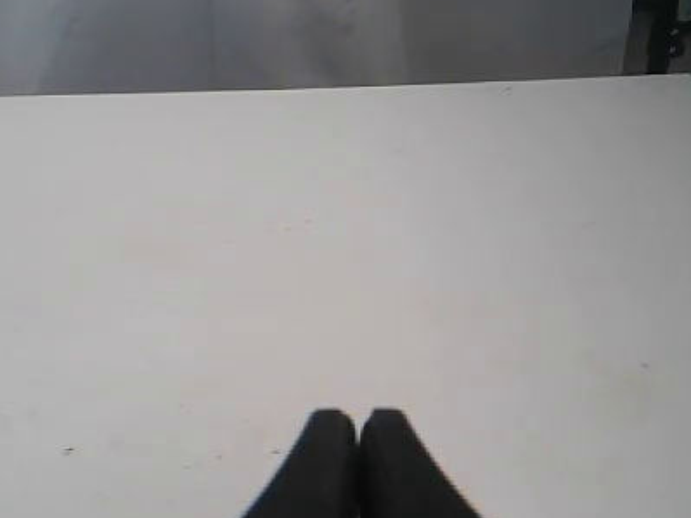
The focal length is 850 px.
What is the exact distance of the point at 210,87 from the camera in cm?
82.1

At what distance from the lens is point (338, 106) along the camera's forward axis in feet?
2.116

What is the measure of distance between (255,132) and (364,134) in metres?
0.078

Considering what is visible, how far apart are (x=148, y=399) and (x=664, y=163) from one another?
1.189 feet

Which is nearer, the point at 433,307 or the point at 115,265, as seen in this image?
the point at 433,307

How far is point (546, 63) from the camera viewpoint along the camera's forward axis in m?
0.876

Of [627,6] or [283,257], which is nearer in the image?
[283,257]

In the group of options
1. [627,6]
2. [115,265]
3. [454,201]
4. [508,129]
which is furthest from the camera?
[627,6]

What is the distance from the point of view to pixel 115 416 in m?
0.377

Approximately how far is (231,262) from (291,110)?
0.673 ft

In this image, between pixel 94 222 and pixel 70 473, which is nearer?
pixel 70 473

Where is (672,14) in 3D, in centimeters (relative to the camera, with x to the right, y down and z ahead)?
(34.2, -25.5, 90.7)

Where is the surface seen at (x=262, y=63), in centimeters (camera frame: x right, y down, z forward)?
(-7.8, -18.4, 80.9)

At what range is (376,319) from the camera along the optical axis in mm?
429

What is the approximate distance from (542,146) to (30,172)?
34.4cm

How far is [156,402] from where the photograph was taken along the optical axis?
38.3 cm

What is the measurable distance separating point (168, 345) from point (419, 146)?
0.249m

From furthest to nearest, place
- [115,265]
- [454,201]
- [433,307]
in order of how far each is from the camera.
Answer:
[454,201], [115,265], [433,307]

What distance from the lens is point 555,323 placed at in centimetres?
42.2

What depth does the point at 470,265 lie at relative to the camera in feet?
1.526

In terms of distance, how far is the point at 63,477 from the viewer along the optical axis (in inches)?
13.69

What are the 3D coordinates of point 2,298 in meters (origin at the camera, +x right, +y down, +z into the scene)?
(-0.181, 0.021, 0.453)

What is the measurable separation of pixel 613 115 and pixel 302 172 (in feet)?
0.765
